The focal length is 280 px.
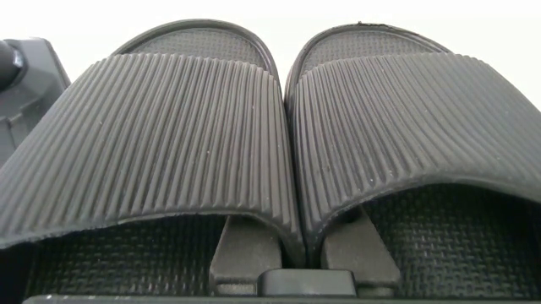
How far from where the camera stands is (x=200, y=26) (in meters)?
0.150

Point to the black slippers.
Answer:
(169,134)
